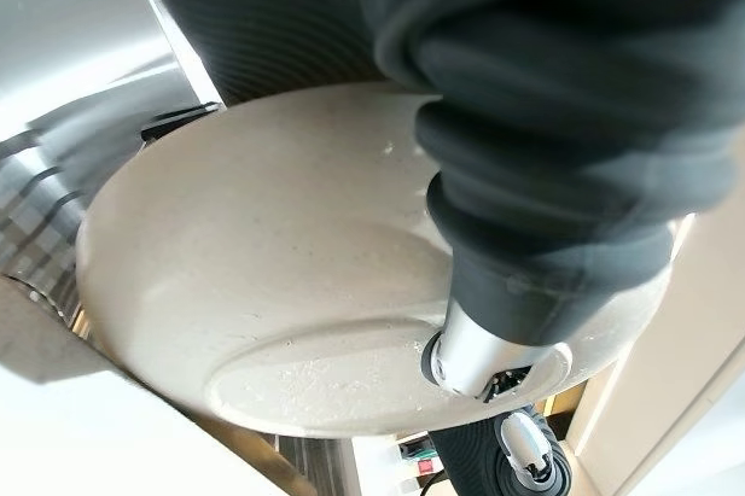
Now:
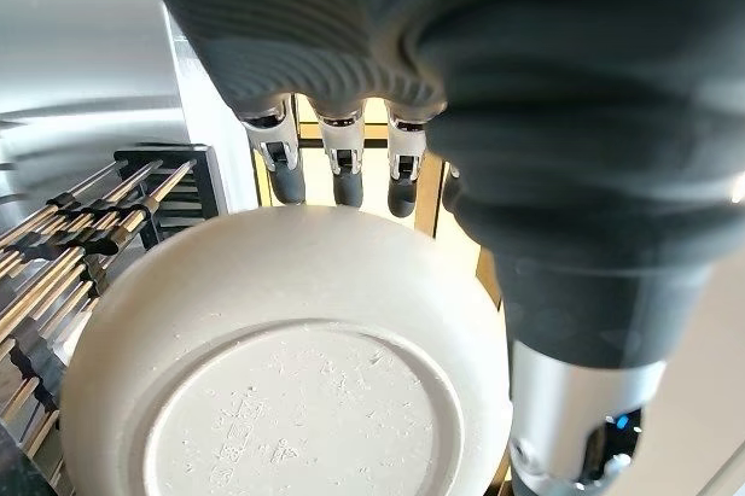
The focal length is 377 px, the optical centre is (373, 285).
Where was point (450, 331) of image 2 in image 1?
hidden
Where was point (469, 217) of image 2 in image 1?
on the gripper
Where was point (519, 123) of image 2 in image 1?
on the gripper
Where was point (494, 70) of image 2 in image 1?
on the gripper
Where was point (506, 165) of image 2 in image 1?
on the gripper
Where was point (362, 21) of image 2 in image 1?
on the gripper
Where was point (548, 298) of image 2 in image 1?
on the gripper
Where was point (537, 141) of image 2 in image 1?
on the gripper
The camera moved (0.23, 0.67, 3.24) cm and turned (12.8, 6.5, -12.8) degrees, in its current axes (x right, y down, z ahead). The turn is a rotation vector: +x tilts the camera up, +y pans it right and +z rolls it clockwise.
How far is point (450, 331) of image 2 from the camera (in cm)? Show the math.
In image 1: hidden, so can't triangulate
Depth by eye: about 11.9 cm
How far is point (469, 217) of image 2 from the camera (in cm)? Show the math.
In image 1: it moves with the camera, so can't triangulate
Depth by eye: about 6.3 cm
